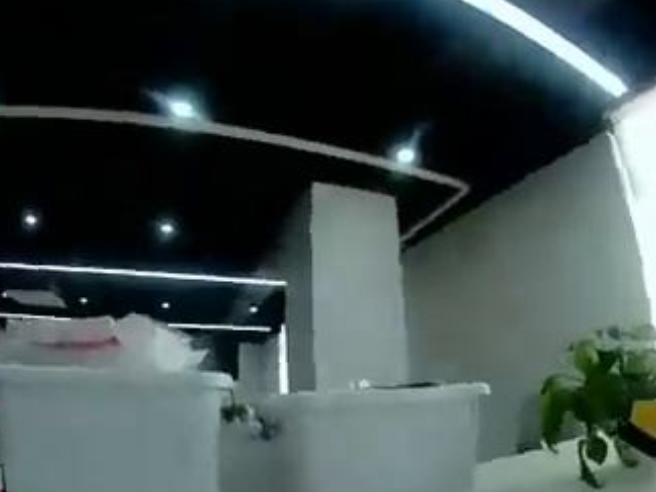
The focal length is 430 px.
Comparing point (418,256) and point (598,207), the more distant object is point (418,256).
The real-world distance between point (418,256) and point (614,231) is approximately 7.5ft.
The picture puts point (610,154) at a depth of 7.6ft.
